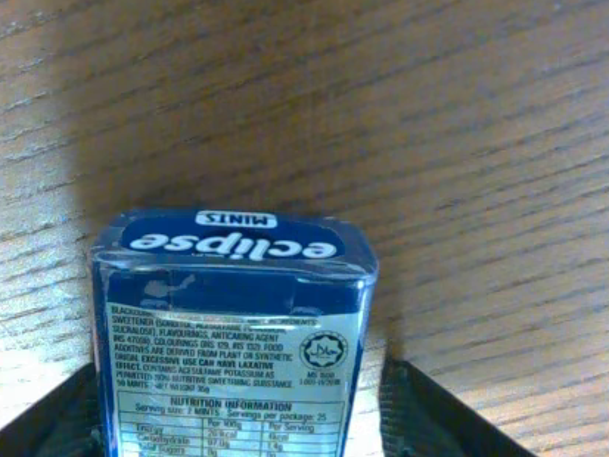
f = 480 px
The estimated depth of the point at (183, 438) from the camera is 71 mm.
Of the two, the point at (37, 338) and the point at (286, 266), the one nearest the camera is the point at (286, 266).
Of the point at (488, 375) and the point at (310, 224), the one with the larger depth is the point at (488, 375).
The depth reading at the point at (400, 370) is 89 mm.
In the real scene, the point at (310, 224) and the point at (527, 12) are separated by 44 mm, point to point.
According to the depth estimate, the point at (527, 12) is 73 mm from the camera.
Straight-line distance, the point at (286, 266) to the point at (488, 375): 57 mm.
